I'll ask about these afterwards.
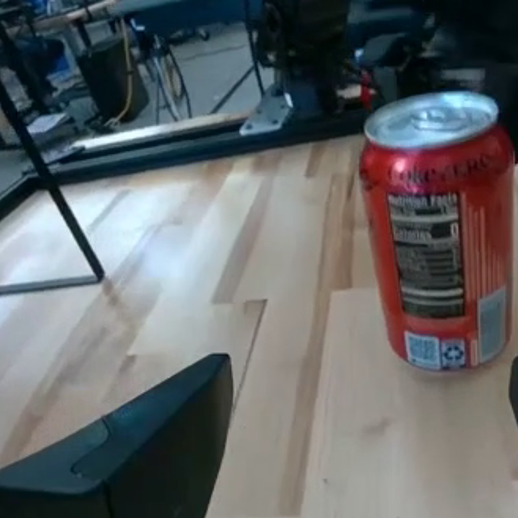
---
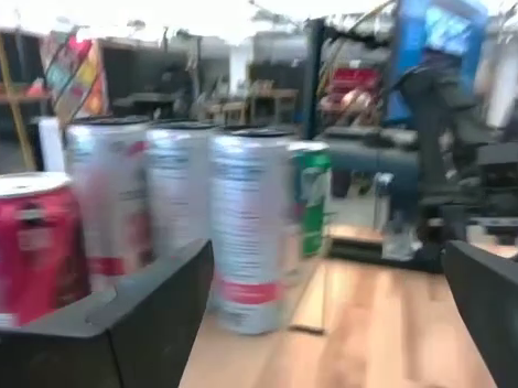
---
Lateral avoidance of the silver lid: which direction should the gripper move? right
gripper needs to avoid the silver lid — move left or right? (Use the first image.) left
